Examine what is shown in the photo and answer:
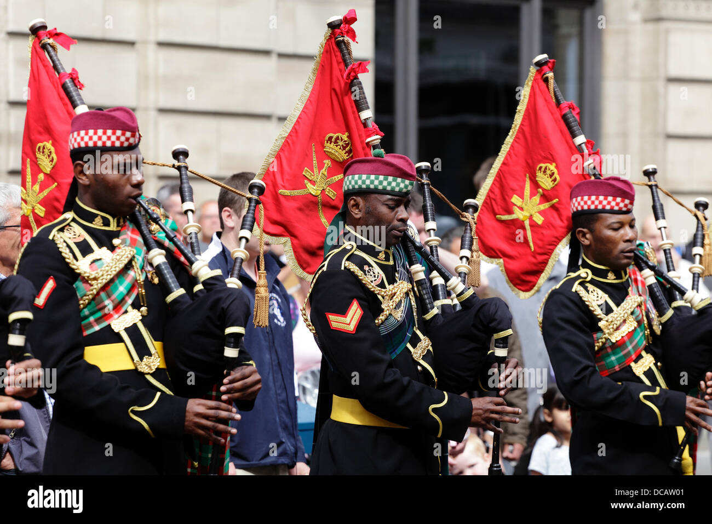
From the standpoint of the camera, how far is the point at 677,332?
4.88 meters

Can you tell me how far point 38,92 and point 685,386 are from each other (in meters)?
3.20

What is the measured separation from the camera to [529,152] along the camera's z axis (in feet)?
18.9

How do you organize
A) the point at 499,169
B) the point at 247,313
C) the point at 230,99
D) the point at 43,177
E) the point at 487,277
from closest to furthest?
the point at 247,313 < the point at 43,177 < the point at 499,169 < the point at 487,277 < the point at 230,99

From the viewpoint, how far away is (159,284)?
409 centimetres

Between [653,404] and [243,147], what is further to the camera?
[243,147]

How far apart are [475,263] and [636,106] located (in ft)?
19.1

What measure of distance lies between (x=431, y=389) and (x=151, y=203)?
53.0 inches

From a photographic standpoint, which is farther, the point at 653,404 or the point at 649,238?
the point at 649,238

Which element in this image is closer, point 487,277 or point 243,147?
point 487,277

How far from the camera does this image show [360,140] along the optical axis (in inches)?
203

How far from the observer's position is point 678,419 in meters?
4.58

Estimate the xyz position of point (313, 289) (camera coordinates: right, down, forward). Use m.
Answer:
(-0.17, 0.11, 4.21)

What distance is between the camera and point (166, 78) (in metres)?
8.44

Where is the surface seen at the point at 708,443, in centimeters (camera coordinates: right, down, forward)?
(298, 153, 909)

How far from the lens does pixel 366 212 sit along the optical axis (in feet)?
13.9

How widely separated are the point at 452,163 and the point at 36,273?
22.0ft

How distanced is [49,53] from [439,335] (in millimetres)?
2081

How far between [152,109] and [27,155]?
3.66 m

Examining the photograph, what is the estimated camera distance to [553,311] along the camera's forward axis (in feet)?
15.6

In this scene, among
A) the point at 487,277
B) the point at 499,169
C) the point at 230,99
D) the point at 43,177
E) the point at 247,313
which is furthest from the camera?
the point at 230,99

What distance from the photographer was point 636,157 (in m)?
10.1

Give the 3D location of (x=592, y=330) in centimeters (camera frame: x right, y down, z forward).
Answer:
(105, 30, 476)
